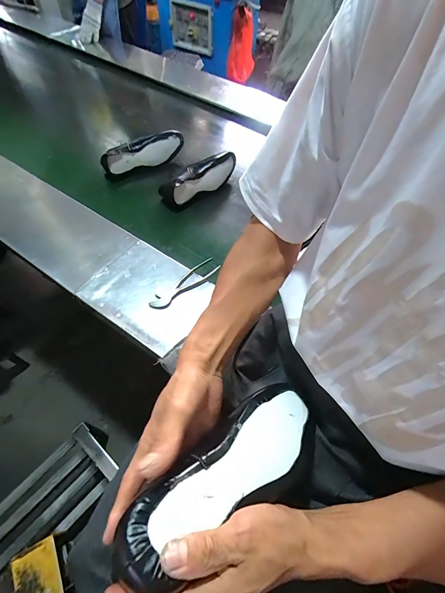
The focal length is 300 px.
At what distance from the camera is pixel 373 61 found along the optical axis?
22.2 cm

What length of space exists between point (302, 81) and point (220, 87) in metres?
1.437

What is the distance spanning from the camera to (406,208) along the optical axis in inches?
8.69

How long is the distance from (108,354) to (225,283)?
120.1 cm

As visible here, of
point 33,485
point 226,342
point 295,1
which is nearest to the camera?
point 226,342

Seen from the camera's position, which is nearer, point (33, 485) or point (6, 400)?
point (33, 485)

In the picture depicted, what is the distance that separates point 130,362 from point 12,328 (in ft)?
1.659

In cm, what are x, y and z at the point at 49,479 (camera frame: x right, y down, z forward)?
(-51.7, 54.7, 88.6)

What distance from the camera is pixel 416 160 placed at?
208 mm

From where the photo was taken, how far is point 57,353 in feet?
4.414

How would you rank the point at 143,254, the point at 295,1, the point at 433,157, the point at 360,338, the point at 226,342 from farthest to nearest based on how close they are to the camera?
the point at 295,1 → the point at 143,254 → the point at 226,342 → the point at 360,338 → the point at 433,157

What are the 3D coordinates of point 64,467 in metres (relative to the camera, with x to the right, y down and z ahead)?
(-0.480, 0.520, 0.902)

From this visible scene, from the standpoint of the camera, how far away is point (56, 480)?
0.885m

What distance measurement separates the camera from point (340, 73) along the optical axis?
0.788 ft

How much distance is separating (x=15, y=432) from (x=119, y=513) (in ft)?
4.047

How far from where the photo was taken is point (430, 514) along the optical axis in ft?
0.881

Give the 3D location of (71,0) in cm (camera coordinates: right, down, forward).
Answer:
(-95.8, -187.7, 187.6)

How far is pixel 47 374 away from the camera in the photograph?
1302 mm

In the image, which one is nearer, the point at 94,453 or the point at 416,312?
the point at 416,312

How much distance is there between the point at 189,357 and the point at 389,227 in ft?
0.784

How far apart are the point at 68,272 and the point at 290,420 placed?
626 millimetres

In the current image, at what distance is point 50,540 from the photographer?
696 millimetres
